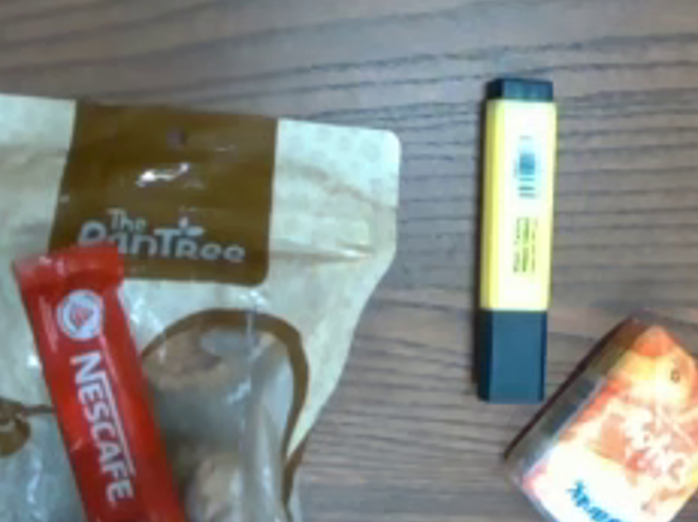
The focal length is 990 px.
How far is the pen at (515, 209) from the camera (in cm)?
35.2
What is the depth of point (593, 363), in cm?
36.2
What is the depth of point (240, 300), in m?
0.32
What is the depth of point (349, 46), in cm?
35.5
